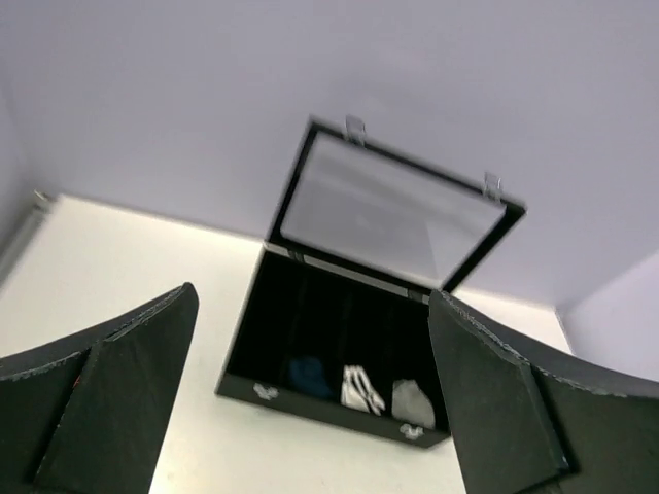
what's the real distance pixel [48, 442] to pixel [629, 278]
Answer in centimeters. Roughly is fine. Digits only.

107

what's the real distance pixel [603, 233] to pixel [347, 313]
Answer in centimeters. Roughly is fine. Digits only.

54

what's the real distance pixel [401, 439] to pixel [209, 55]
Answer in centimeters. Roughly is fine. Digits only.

63

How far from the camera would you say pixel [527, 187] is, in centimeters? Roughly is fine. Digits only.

71

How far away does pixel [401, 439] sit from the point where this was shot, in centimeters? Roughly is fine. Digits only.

63

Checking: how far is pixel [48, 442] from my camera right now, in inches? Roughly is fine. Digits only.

3

